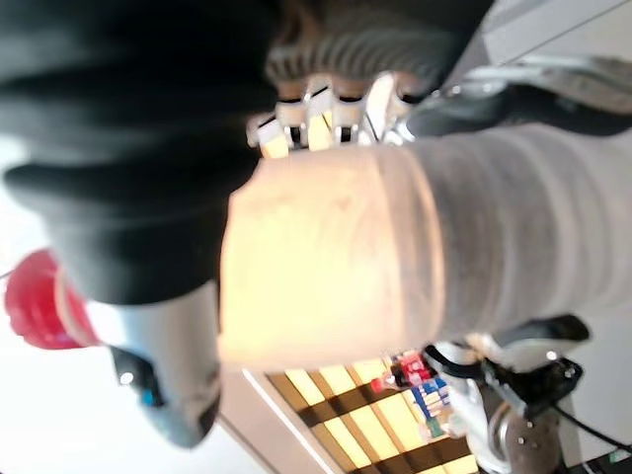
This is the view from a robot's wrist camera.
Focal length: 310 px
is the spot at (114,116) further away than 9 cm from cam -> No
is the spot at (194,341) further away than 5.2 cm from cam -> Yes
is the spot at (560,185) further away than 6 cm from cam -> Yes
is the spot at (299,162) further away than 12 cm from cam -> No
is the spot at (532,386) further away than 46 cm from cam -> No
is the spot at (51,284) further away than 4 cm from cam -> Yes
